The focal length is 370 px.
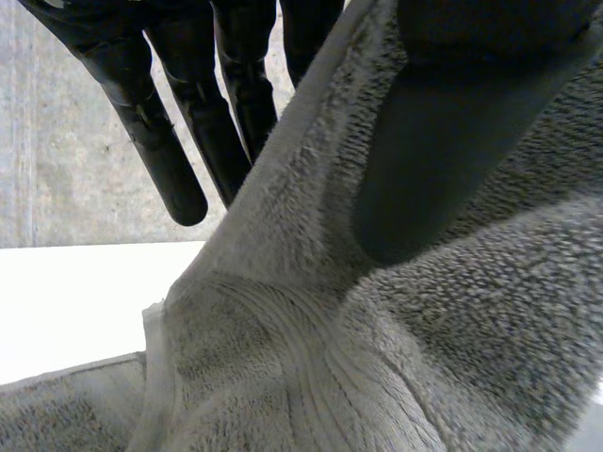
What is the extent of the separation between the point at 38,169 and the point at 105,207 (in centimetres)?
10.1

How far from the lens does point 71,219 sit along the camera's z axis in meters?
0.55

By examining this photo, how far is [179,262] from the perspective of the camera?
1.790ft

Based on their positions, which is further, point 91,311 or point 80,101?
point 80,101

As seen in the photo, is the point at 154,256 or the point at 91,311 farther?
the point at 154,256

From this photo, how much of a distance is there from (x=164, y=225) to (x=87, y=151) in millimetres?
165

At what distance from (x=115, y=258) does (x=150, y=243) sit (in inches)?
4.05

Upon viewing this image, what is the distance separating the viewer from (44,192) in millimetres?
527

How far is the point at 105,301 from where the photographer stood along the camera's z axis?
0.38 meters

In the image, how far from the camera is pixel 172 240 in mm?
651

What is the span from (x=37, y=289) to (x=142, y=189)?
261 millimetres

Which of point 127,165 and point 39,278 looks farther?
point 127,165

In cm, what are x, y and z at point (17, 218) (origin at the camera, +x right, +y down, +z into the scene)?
(-39.8, -1.4, 51.2)

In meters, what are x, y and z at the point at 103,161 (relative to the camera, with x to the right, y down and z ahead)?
(-0.307, -0.104, 0.566)

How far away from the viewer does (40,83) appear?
1.651ft

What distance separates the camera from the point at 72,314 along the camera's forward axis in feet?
1.14

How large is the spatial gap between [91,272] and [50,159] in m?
0.20

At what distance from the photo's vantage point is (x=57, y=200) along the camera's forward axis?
538 millimetres

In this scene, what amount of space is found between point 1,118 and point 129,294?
311 mm

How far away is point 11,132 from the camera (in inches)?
19.43

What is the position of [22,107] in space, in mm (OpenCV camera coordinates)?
(-380, -165, 496)
